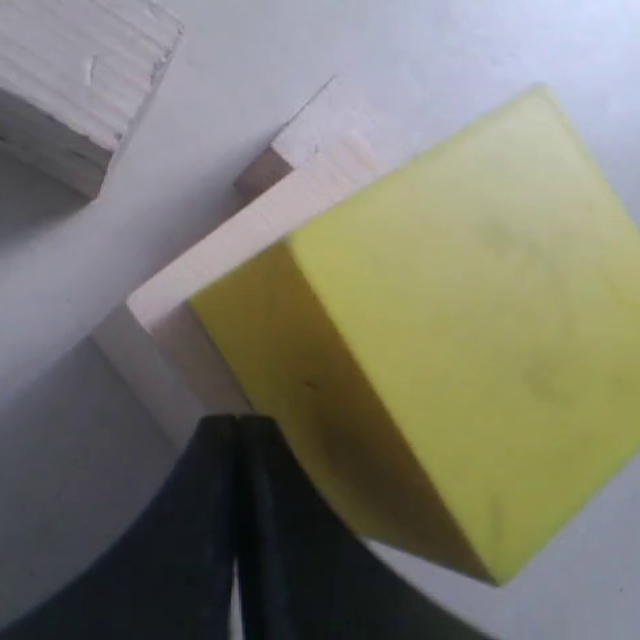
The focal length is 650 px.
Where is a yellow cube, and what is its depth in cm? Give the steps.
Position in the image: (450, 340)
Opposite edges: (363, 190), (572, 514)
Apparent size = sqrt((572 - 363)^2 + (514 - 190)^2) = 386 px
True size: about 6.0 cm
Depth = focal length * true size / apparent size = 650 * 6.0 / 386 = 10.1 cm
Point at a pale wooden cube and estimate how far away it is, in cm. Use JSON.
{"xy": [54, 79], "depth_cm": 18.1}
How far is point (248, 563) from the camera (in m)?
0.094
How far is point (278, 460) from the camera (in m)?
0.098
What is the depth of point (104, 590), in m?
0.066
